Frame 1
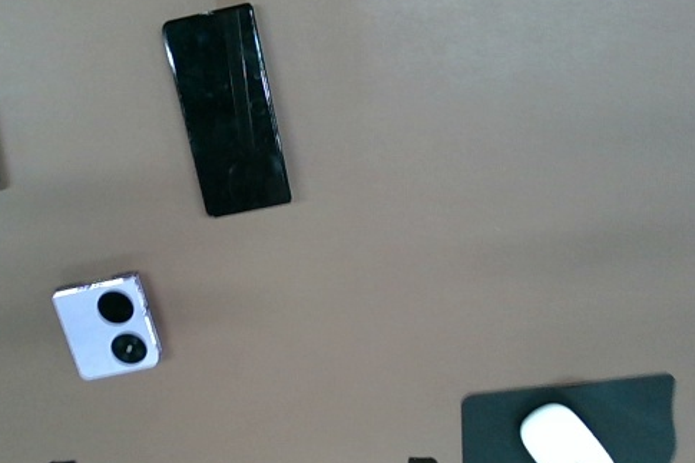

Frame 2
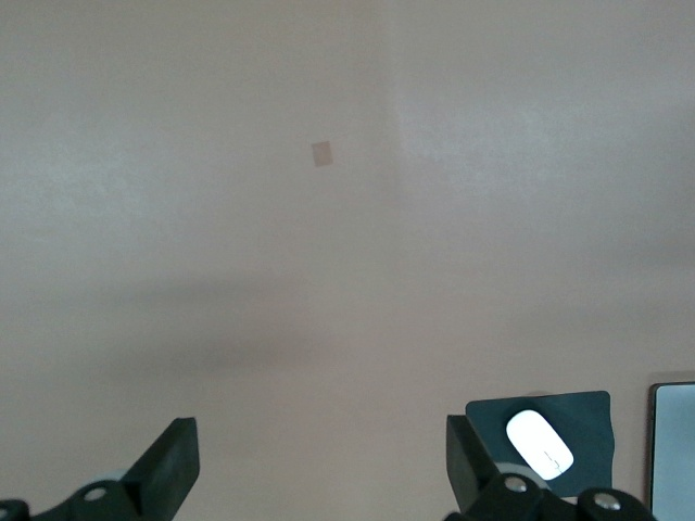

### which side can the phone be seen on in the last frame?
Right.

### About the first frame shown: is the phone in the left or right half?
Left.

